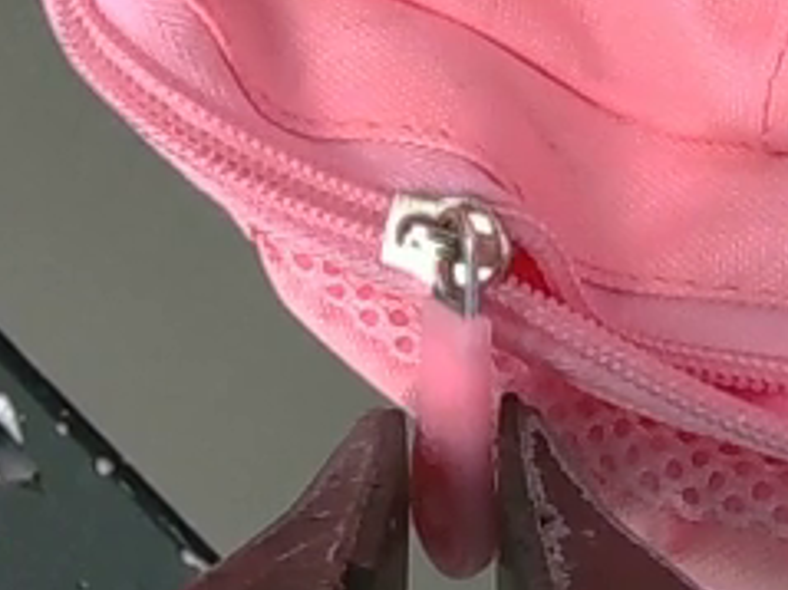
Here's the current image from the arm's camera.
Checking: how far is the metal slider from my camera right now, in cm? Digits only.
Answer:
13.2
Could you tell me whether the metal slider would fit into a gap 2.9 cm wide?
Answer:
yep
